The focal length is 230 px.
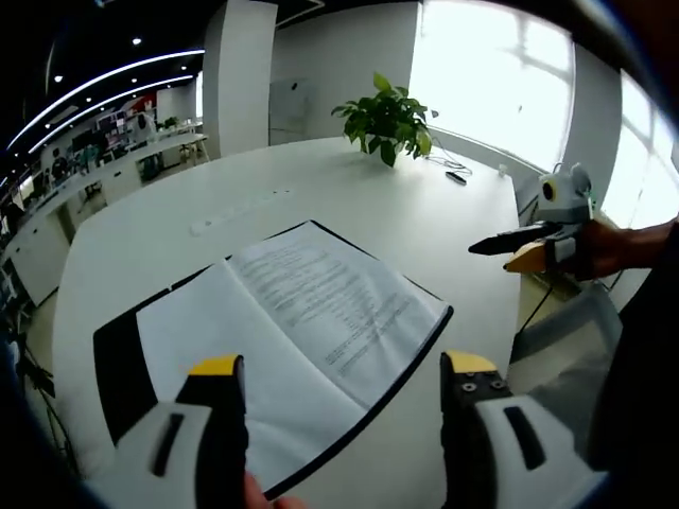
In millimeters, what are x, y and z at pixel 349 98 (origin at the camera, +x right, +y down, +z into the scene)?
(92, -1932, 2266)

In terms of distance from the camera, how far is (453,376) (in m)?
0.075

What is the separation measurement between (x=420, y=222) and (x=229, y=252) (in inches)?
16.26

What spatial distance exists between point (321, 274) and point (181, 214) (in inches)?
16.38

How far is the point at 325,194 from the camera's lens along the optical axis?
1.876ft

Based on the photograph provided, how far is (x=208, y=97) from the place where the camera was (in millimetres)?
1871

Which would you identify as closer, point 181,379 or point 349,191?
point 181,379

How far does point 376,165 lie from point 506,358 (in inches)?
31.59

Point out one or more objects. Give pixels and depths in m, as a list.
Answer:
- folder (307, 318): 0.262 m

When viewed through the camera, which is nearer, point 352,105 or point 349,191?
point 349,191

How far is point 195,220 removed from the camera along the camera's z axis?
435 millimetres

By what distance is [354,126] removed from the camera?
768mm

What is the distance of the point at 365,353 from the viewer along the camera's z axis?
0.231 metres

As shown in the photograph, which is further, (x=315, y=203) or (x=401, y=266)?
(x=315, y=203)

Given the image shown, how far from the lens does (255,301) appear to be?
274 millimetres

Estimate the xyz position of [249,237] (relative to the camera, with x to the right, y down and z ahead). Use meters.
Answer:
(-0.175, -0.034, 0.399)

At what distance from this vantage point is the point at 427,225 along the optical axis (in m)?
0.488

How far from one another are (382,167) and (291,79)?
2926mm
